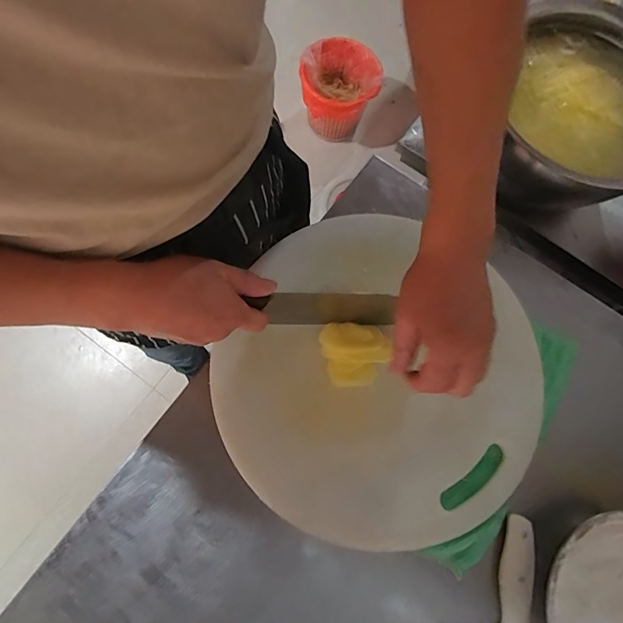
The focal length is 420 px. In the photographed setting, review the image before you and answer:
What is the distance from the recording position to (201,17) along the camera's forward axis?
0.250 metres

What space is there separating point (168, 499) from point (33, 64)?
405 mm

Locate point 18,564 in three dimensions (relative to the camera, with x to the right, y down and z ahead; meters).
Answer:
(-0.822, 0.710, 1.181)

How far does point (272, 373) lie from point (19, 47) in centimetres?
34.2

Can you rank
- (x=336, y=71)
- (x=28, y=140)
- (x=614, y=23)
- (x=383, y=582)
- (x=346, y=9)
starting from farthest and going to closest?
(x=346, y=9) → (x=336, y=71) → (x=614, y=23) → (x=383, y=582) → (x=28, y=140)

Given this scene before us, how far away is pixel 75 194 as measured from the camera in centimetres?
26.7

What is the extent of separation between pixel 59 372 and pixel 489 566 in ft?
4.287

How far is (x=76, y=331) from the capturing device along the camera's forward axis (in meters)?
1.359

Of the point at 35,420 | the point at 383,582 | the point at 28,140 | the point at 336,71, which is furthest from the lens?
the point at 336,71

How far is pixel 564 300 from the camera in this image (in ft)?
1.730

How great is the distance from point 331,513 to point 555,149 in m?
0.542

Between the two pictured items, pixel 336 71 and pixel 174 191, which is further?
pixel 336 71

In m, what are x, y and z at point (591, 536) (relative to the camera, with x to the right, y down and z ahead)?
(0.279, 0.224, 0.420)

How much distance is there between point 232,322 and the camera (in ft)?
1.241

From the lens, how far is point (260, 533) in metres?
0.451

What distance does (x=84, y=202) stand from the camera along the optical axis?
0.274 metres

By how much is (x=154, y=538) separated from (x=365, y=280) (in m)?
0.366

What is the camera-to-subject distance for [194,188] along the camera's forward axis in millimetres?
323

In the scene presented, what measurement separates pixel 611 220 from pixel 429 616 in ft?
2.048

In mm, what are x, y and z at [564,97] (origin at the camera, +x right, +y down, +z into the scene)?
(345, -292, 576)

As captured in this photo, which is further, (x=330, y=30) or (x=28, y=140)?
(x=330, y=30)

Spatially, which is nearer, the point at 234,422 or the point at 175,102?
the point at 175,102

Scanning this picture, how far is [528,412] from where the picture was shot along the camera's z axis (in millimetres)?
473
